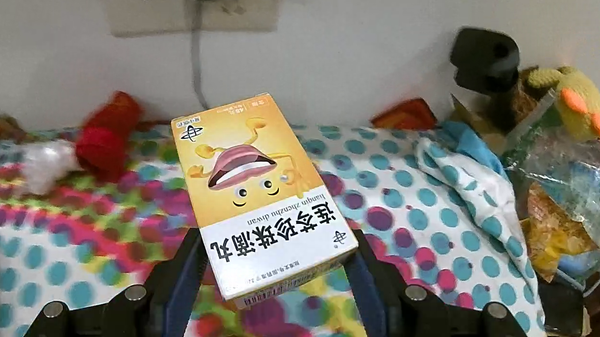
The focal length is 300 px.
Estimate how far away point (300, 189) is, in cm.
10.8
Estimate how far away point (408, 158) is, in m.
0.32
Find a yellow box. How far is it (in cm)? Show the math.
Location: (252, 190)
Edge pixels: (195, 218), (317, 171)
Size in pixels = √((317 − 195)² + (218 − 171)²) = 131 px
Real size ≈ 4.9 cm
Depth = focal length × real size / size in pixels = 300 × 4.9 / 131 = 11.2 cm
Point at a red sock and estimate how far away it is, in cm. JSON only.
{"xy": [104, 142], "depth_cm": 24.4}
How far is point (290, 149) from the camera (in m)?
0.12
